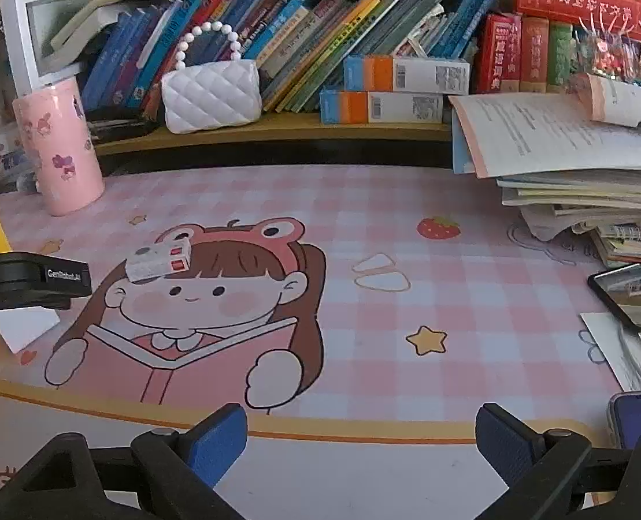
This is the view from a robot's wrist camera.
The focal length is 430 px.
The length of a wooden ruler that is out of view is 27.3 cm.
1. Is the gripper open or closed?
It is open.
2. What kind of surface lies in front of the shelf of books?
The surface is a desktop covered with a pink and white checked mat bearing cartoon illustrations.
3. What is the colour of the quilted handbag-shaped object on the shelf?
The quilted handbag-shaped object is white.
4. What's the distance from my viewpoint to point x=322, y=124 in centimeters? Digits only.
50.9
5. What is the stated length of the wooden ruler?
The stated length of the wooden ruler is 27.3 cm.
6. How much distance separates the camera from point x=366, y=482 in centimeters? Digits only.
18.5
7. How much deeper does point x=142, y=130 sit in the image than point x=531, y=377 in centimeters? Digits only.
34.2
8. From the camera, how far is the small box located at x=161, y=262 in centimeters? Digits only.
33.7
